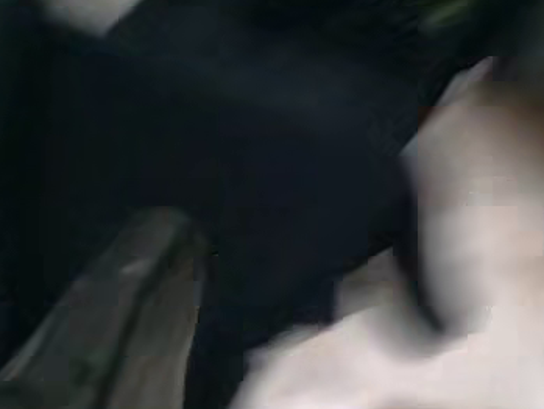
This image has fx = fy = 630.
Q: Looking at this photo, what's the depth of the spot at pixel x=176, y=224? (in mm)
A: 92 millimeters.
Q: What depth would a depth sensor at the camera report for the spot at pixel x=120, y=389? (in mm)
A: 68 millimeters.
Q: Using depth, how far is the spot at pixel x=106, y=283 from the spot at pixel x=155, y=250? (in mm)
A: 9 millimeters.
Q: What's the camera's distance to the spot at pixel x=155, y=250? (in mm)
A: 81 millimeters.
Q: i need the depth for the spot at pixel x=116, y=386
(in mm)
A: 68 millimeters.
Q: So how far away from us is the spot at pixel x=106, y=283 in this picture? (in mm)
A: 74 millimeters.
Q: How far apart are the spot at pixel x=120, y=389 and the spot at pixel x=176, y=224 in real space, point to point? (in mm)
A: 29 millimeters.
